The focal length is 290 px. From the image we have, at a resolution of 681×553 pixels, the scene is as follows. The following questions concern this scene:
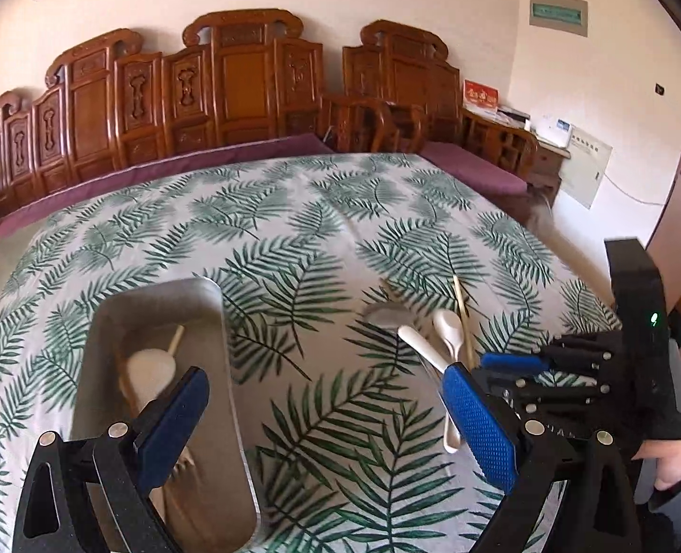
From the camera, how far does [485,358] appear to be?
0.208 metres

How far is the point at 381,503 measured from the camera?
15.0 centimetres

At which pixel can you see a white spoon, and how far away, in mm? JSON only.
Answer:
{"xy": [152, 371], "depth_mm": 181}

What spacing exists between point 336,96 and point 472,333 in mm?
1058

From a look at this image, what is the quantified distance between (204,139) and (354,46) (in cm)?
81.9

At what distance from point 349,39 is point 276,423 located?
4.882ft

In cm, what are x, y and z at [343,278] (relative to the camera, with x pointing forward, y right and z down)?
(31.7, 0.4, 0.2)

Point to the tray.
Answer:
[228,342]

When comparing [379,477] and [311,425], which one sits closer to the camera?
[379,477]

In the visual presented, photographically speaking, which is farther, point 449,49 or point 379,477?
point 449,49

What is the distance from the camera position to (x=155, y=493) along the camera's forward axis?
126mm

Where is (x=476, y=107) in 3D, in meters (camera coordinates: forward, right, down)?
(1.364, 0.807, -0.988)

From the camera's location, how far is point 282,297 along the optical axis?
0.945 ft

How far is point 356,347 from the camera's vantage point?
0.250 m

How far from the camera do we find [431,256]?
1.206ft

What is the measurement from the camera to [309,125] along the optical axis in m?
1.152

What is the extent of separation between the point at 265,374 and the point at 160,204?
0.380 metres

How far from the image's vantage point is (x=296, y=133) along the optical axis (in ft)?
3.769

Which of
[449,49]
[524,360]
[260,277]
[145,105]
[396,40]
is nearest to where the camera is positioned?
[524,360]
